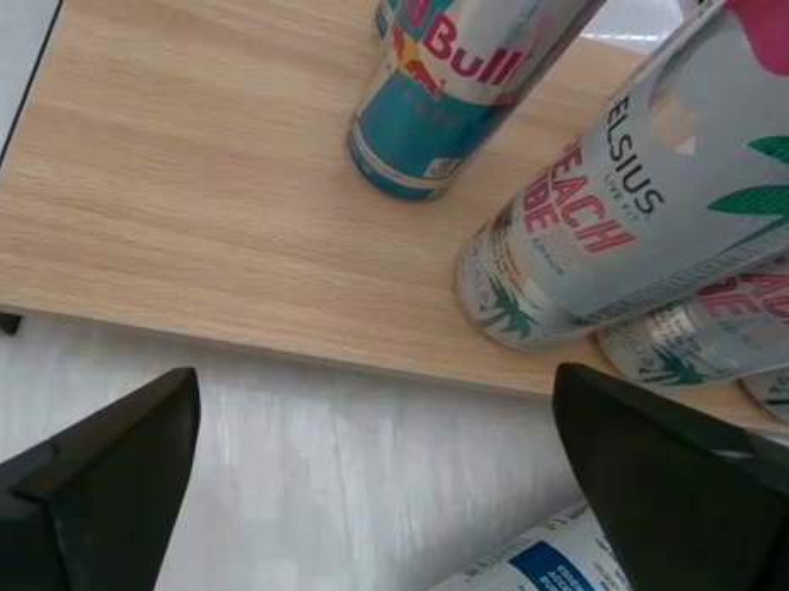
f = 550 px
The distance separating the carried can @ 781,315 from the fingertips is 13.4 cm.
